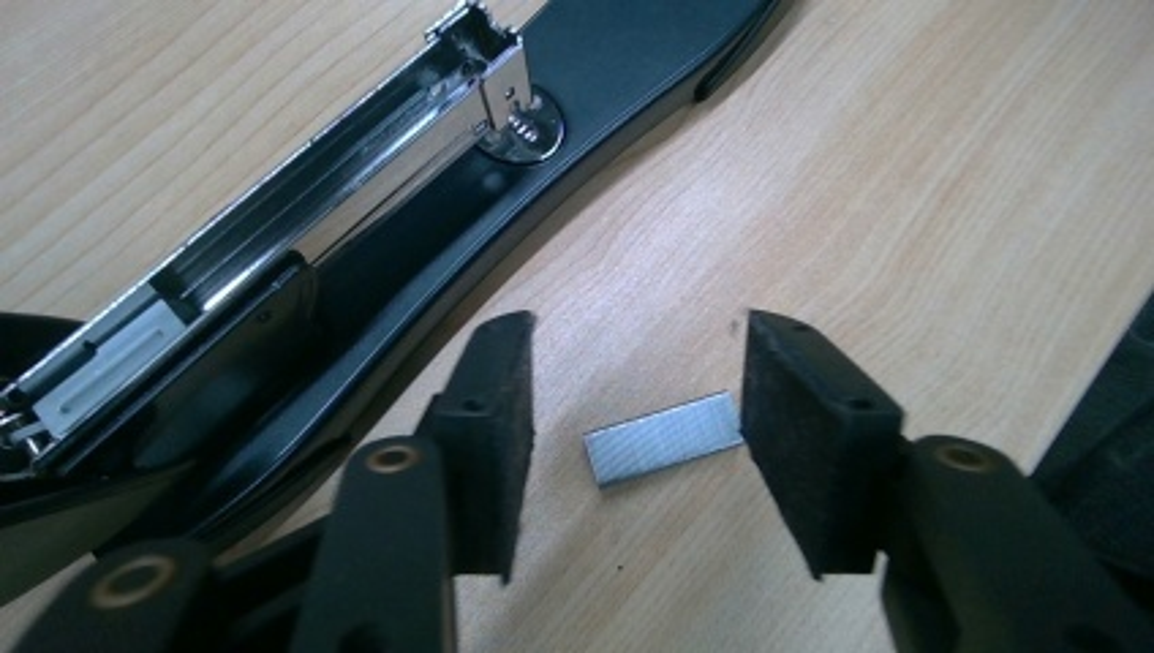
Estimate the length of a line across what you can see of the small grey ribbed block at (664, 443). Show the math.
Actual size ~ 1.2 cm
Edges: (656, 415), (671, 464)
Size in pixels = sqrt((671 - 656)**2 + (464 - 415)**2) = 51 px
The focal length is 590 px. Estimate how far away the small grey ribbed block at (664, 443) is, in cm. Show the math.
Depth = focal length * actual size / size in pixels = 590 * 1.2 / 51 = 13.9 cm
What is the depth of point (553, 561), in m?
0.134
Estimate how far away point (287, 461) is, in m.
0.129
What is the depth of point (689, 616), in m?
0.130
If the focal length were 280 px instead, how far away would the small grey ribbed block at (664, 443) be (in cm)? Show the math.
Depth = focal length * actual size / size in pixels = 280 * 1.2 / 51 = 6.6 cm
